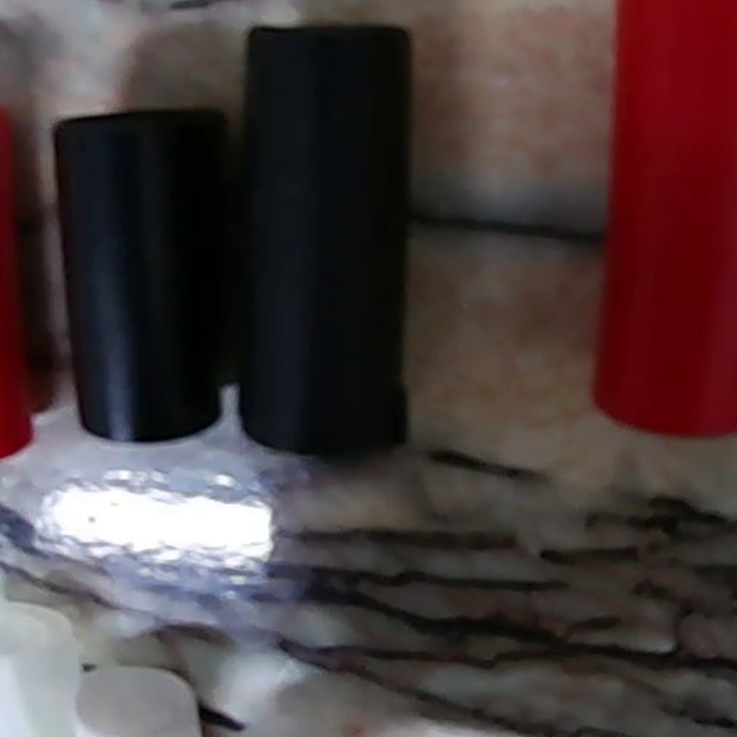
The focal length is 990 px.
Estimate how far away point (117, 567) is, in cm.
11.3
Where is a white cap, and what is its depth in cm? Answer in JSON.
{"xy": [134, 718], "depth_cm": 10.4}
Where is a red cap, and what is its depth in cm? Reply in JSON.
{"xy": [710, 37], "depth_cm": 6.9}
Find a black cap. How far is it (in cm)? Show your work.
Position in the image: (327, 93)
Edges: (322, 455), (328, 26)
Size in the image = √((328 - 322)² + (455 - 26)²) = 429 px
True size ≈ 3.7 cm
Depth = focal length × true size / size in the image = 990 × 3.7 / 429 = 8.5 cm
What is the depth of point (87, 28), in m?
0.100
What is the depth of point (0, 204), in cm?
9.9
